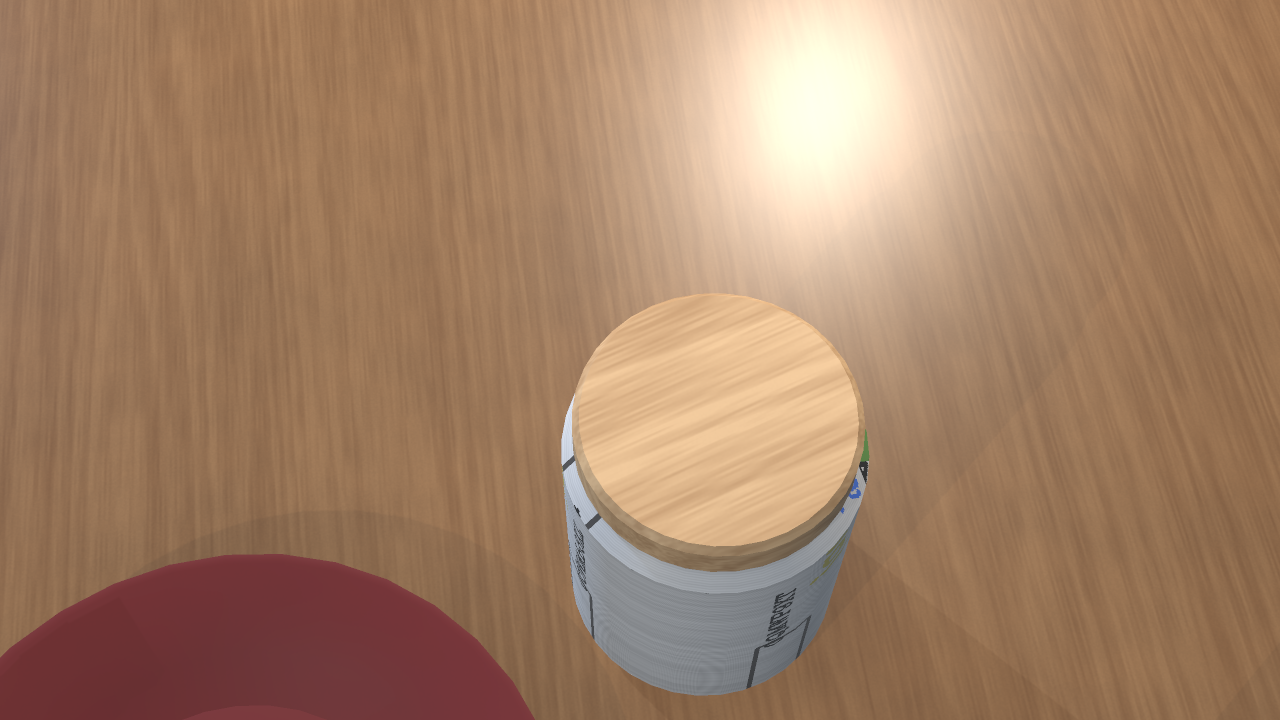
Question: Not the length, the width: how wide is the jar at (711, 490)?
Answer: 3.2in.

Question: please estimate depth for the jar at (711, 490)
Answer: 16.4in.

